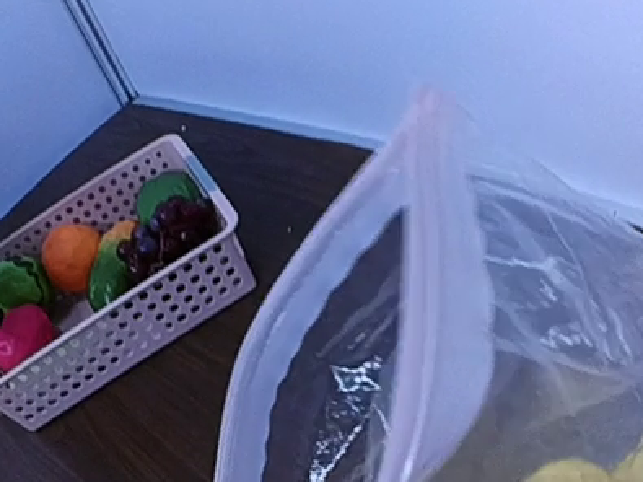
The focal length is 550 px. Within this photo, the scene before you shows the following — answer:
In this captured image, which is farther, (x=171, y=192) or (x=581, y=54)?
(x=171, y=192)

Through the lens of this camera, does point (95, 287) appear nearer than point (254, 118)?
Yes

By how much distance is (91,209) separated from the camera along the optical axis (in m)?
0.587

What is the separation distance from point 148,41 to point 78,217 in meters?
0.344

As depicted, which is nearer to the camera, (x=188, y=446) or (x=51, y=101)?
(x=188, y=446)

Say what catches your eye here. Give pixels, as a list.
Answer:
- zipper (445, 319)
- zip-top bag (549, 385)

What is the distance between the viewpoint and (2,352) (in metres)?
0.451

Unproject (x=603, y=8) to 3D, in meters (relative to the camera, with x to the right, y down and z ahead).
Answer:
(0.214, -0.184, 0.364)

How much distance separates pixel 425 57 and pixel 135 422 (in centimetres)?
42.8

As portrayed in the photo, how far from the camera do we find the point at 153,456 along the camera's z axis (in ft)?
1.356

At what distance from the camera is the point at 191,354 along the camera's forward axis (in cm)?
47.7

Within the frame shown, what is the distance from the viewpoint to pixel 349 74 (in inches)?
23.25

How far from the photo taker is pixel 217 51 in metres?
0.705

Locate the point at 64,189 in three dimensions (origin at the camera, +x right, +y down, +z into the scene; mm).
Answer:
(-382, -81, 761)

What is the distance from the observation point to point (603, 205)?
47.2 cm

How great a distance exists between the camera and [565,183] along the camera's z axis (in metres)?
0.501

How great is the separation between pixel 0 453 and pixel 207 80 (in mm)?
559

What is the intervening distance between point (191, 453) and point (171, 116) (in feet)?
1.794
